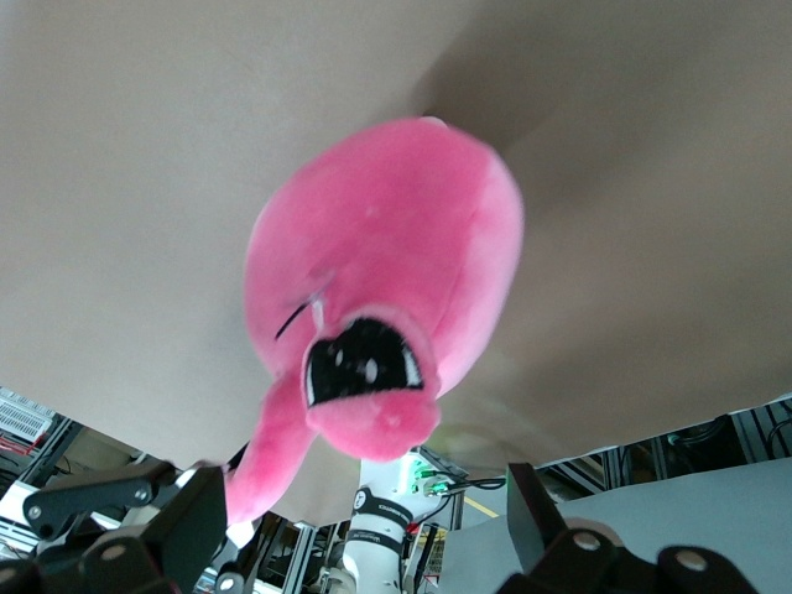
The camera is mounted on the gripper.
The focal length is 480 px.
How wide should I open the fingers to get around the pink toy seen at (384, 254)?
approx. 14.0 cm
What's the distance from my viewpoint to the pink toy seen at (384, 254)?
approx. 23.9 cm
